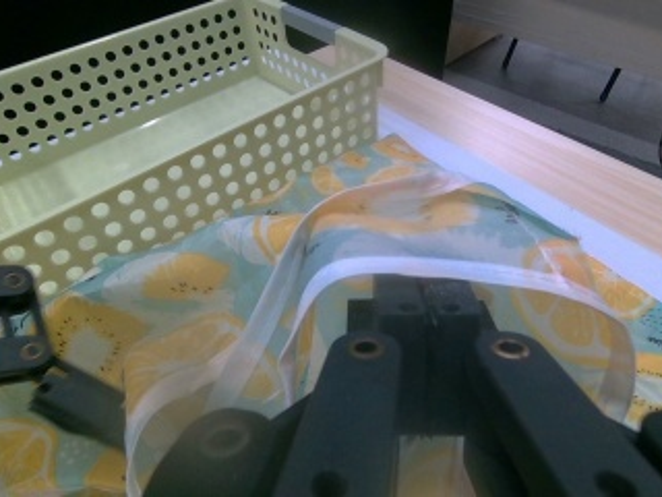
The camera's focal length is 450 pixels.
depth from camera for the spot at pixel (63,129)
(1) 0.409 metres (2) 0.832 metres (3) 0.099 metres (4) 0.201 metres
1

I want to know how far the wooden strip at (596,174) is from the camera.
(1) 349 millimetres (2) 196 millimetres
1

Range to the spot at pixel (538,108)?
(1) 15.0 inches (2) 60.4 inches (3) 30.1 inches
2

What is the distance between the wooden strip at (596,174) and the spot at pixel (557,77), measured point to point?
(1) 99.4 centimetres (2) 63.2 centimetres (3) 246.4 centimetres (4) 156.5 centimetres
4

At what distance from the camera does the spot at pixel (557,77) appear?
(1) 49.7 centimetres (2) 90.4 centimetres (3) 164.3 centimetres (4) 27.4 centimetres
3

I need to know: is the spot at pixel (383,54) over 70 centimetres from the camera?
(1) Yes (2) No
2

